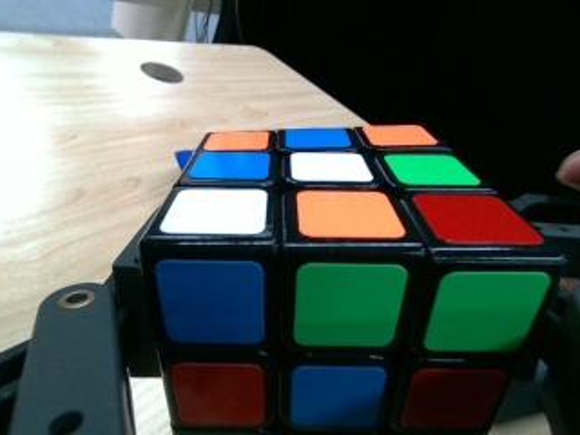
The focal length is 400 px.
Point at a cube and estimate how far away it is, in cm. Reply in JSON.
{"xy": [345, 272], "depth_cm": 6.2}
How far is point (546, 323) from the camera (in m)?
0.07
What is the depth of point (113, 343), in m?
0.06
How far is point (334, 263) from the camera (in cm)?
6.1
